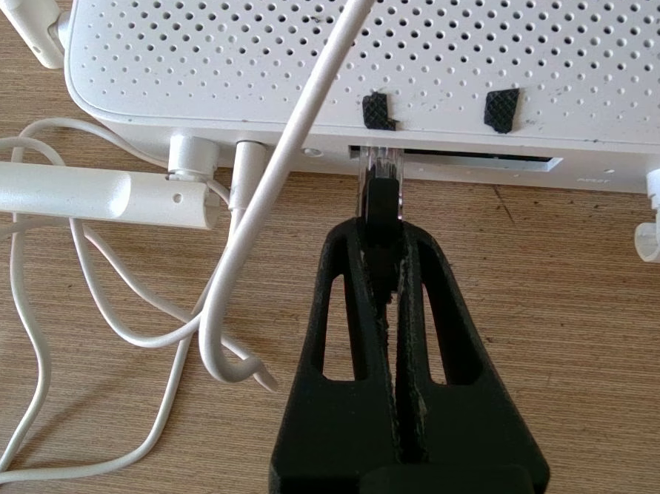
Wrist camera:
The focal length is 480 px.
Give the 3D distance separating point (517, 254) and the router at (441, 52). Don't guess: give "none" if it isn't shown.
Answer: About 3 inches
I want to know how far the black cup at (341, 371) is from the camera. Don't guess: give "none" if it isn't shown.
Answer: none
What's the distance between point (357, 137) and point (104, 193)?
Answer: About 3 inches
